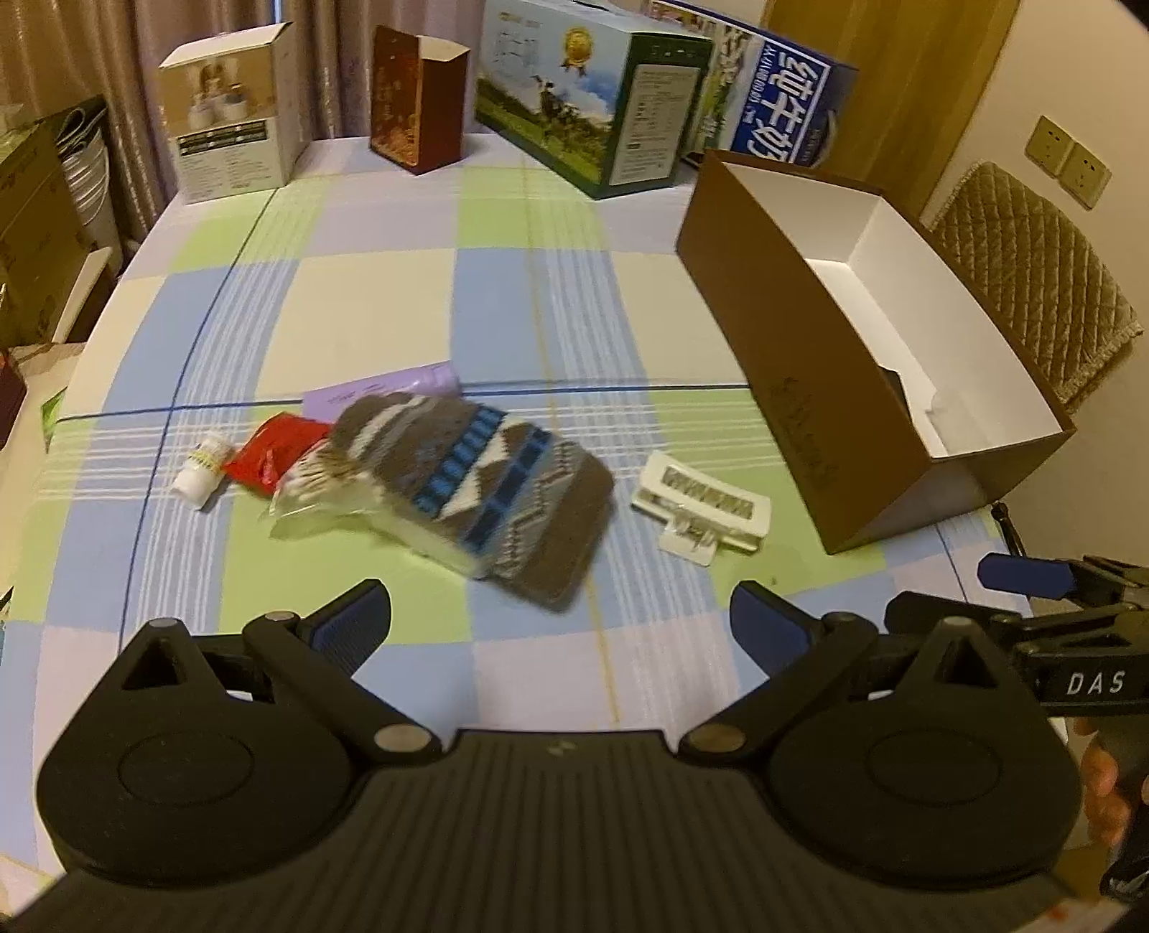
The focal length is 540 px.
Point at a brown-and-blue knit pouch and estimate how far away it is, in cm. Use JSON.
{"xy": [496, 489], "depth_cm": 26.6}
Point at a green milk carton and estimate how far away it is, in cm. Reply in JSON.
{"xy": [589, 123], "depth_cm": 48.4}
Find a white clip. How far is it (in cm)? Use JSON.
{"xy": [701, 507], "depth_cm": 31.1}
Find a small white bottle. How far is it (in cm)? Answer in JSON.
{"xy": [202, 478], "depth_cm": 27.9}
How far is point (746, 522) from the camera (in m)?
0.31
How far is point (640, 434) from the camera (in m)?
0.37
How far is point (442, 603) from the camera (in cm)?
28.3
